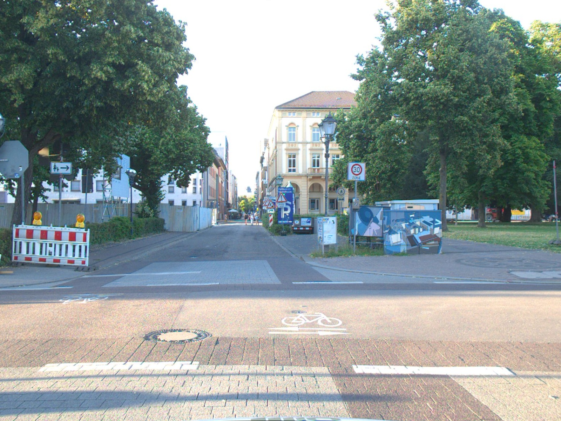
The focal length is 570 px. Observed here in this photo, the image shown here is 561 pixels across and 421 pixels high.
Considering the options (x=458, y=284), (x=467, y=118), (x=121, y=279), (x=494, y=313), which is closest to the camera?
(x=494, y=313)

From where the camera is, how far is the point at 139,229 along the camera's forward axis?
3419 cm

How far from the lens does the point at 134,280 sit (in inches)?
479

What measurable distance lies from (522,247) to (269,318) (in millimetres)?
14933

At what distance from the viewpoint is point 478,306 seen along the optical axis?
27.5 feet

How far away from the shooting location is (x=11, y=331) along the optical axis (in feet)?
22.3

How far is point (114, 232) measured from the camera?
28.0 meters

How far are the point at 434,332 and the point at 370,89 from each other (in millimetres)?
25897

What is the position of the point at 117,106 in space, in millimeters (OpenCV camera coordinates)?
(-5253, -3193, 18057)

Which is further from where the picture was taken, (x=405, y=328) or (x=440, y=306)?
(x=440, y=306)

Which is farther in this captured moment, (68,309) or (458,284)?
(458,284)

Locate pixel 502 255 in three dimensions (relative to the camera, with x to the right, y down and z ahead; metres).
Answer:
(6.50, 1.26, 16.73)

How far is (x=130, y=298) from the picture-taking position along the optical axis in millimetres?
9180

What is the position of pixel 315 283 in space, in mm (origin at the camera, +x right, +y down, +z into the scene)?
(694, 1371, 11239)

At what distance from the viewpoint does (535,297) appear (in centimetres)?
930

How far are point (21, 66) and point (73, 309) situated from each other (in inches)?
404

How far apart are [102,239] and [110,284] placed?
15.1 metres

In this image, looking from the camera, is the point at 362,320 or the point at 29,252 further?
the point at 29,252

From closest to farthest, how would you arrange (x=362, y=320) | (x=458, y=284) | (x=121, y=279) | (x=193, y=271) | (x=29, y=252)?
(x=362, y=320) < (x=458, y=284) < (x=121, y=279) < (x=193, y=271) < (x=29, y=252)

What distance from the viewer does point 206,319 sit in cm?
729

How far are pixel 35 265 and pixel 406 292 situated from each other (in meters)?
10.6

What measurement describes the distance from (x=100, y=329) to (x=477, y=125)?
1053 inches

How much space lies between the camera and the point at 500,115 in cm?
3655
